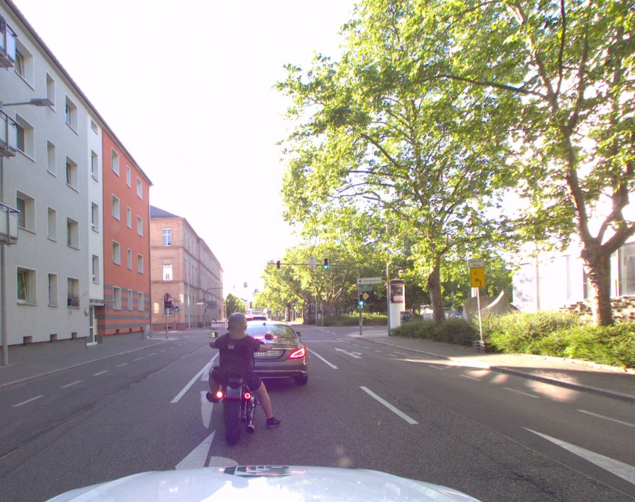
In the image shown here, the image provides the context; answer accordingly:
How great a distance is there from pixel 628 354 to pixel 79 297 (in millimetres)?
19786

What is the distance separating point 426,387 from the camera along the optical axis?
861cm

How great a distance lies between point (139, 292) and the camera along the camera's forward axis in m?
27.0

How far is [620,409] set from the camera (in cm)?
712

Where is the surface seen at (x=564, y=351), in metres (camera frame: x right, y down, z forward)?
(6.99, 2.97, 12.59)

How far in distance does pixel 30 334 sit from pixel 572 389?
16.4 meters

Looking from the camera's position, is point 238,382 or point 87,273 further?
point 87,273

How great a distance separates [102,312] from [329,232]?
49.8 feet

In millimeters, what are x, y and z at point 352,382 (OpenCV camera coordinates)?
(727, 2939, 8914)

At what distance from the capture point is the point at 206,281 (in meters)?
65.3

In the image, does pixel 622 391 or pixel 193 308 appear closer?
pixel 622 391

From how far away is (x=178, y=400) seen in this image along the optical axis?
22.3ft

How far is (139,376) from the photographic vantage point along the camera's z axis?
385 inches

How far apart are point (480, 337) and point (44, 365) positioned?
53.1 feet

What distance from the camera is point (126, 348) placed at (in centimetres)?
1837

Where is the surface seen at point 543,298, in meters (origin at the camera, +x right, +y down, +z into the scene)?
(13.94, 3.18, 27.85)

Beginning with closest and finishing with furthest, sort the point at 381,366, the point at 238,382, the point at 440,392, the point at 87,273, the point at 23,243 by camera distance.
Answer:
the point at 238,382, the point at 440,392, the point at 381,366, the point at 23,243, the point at 87,273

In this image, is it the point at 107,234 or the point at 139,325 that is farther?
the point at 139,325

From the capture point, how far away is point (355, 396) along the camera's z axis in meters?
7.32

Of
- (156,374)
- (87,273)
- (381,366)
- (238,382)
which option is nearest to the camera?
(238,382)

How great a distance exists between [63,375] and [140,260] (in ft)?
62.9

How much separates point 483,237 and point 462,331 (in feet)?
20.3

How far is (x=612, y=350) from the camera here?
1094cm
